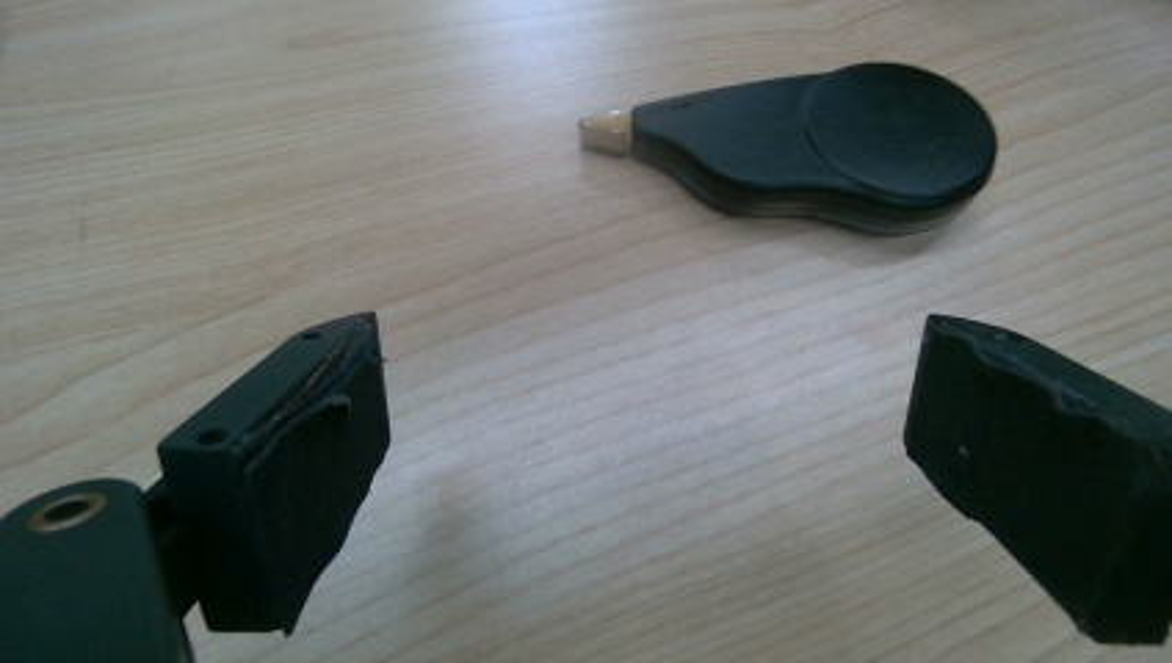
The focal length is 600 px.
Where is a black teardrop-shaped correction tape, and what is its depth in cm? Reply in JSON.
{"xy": [855, 145], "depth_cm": 14.6}
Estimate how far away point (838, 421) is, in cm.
13.0
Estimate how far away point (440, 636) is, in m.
0.11
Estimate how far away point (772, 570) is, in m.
0.12
